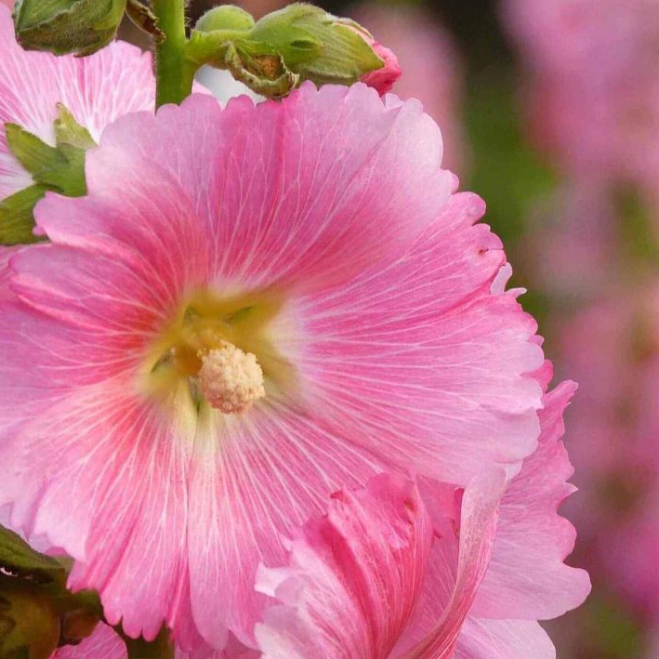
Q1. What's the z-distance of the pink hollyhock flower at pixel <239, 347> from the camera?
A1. 422 mm.

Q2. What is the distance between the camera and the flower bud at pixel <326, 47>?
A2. 402 mm.

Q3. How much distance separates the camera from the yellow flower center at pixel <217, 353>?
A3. 408 mm.

